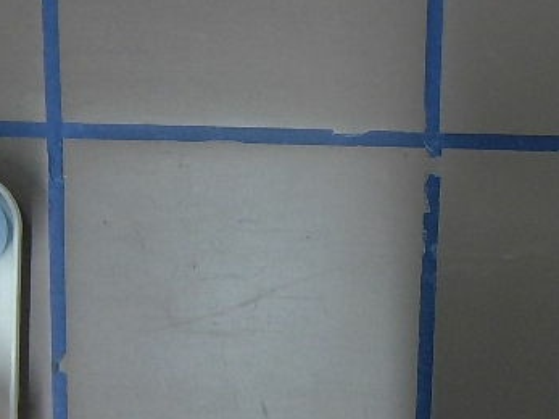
the surface at [250, 226] distance from the surface at [245, 58] (inches): 4.2
the surface at [364, 294] camera range (inches): 19.0
the surface at [421, 200] camera distance (inches): 18.4
distance the surface at [16, 63] to the surface at [414, 316] (inches): 11.7
the surface at [245, 58] distance to camera (inches): 18.5
d(the surface at [421, 200], the surface at [302, 132]) (inches): 3.4
